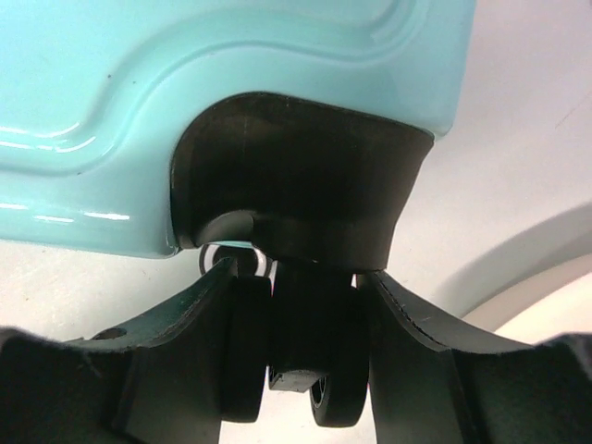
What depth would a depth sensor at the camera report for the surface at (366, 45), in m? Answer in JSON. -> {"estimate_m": 0.094}
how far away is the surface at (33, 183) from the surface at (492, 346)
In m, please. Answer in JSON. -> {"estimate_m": 0.111}
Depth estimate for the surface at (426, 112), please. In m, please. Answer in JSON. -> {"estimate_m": 0.100}
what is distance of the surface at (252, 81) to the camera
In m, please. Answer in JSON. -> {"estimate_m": 0.094}
